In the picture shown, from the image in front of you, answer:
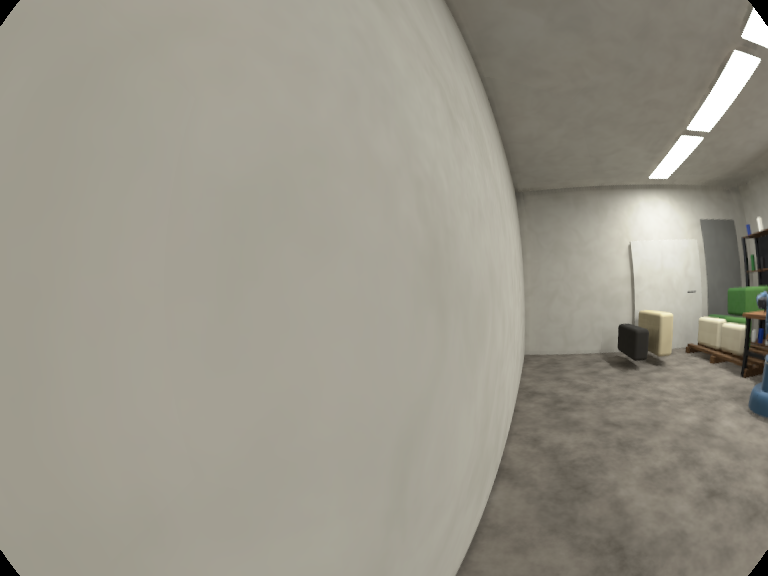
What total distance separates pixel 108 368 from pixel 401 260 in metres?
0.28

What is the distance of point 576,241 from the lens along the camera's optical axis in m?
4.37

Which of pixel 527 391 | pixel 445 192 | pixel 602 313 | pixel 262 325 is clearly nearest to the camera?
pixel 262 325

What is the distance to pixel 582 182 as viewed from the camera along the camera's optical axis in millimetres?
4069

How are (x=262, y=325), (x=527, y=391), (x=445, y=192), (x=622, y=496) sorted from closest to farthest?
(x=262, y=325), (x=445, y=192), (x=622, y=496), (x=527, y=391)

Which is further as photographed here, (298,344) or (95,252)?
(298,344)

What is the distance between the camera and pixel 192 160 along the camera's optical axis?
11.2 cm

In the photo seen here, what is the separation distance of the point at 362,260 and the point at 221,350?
5.83 inches

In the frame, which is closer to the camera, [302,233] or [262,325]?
[262,325]

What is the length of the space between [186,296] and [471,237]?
643 mm

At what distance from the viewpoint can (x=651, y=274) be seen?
11.412ft

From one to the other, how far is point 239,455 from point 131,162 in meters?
0.16

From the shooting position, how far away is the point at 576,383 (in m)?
2.80

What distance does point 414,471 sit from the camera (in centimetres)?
32.8

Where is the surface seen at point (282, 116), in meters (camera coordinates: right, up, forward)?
(-0.072, 0.122, 0.164)

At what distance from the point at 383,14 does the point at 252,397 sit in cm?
56.7

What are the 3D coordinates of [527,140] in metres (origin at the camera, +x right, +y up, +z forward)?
(1.926, 1.980, 3.056)

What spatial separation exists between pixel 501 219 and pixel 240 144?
5.069ft

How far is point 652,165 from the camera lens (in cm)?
281.2

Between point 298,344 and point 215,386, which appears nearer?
point 215,386

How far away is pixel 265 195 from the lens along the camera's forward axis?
0.16 m

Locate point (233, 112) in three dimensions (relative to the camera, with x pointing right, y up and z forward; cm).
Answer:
(-9.1, 10.7, 13.0)

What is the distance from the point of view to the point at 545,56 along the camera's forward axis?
156.5 cm
